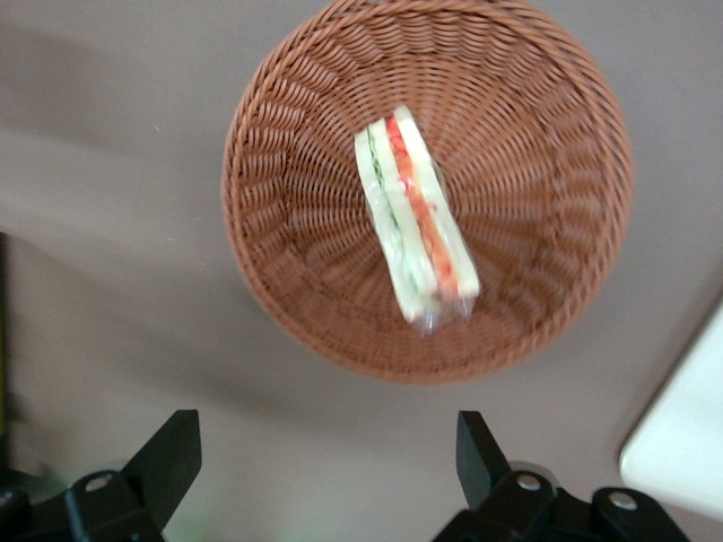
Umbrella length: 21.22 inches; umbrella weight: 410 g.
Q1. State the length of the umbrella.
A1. 21.22 inches

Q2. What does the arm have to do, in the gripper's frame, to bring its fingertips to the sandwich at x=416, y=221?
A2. 4.6 centimetres right, then 6.7 centimetres up, then 13.3 centimetres forward

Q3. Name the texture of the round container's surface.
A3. Woven, like wicker

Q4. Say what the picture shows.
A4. A wrapped sandwich lies in a round woven basket on a grey surface, with black gripper parts at the bottom and part of a white object at the right.

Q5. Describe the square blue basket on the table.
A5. The basket is round and reddish-brown, not square and blue.

